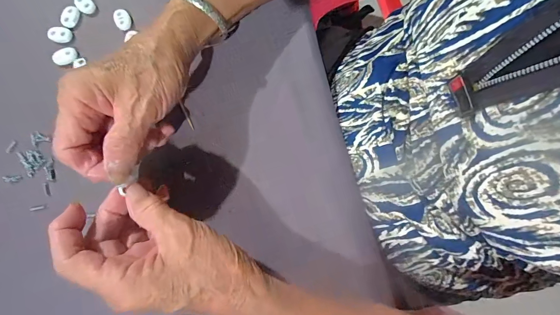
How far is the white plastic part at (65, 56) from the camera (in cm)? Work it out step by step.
Opposite edges: (52, 60), (77, 52)
Actual size ≈ 2.6 cm
Apparent size = √((77 - 52)² + (60 - 52)²) = 26 px
Focal length ≈ 300 px
Depth = focal length · actual size / apparent size = 300 · 2.6 / 26 = 30.0 cm
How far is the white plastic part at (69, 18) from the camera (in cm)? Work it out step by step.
Opposite edges: (70, 5), (70, 28)
Actual size ≈ 2.3 cm
Apparent size = 28 - 5 = 23 px
Depth = focal length · actual size / apparent size = 300 · 2.3 / 23 = 30.0 cm
